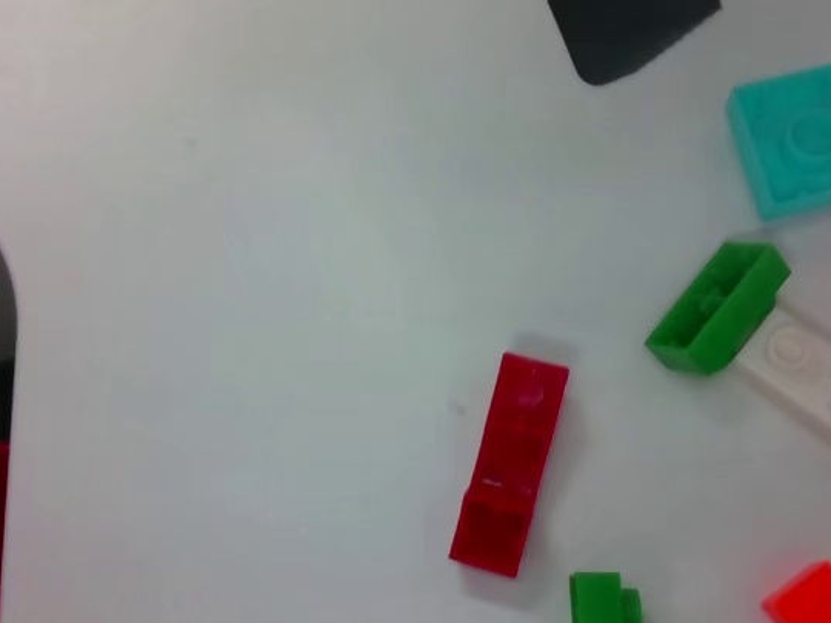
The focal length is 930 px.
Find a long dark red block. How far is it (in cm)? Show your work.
Pixel: (510, 463)
Edges: (482, 569), (536, 361)
Size in the image = sqrt((536 - 482)^2 + (569 - 361)^2) = 215 px
Real size ≈ 4.9 cm
Depth = focal length * real size / size in the image = 930 * 4.9 / 215 = 21.2 cm
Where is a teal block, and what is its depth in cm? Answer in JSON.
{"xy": [813, 133], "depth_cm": 22.0}
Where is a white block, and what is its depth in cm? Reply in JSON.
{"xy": [813, 374], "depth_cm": 20.9}
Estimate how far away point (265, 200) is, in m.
0.24
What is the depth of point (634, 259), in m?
0.23
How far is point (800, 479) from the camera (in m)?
0.21
